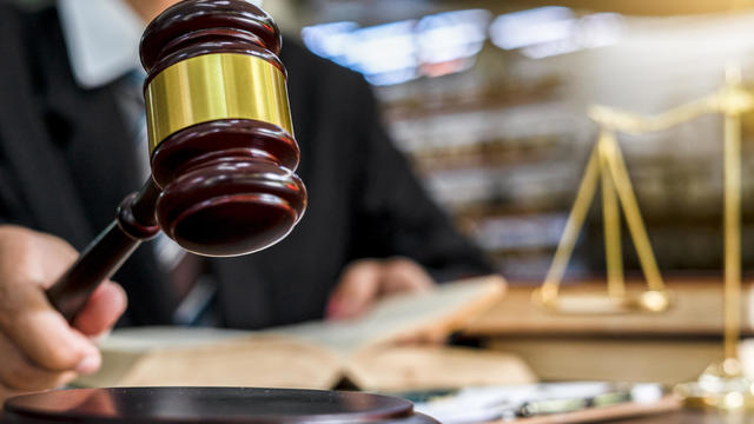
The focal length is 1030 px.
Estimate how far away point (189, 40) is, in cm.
51.9
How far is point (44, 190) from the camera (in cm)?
113.1
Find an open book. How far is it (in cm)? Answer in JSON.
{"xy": [322, 350], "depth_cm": 77.4}
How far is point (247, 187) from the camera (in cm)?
50.6
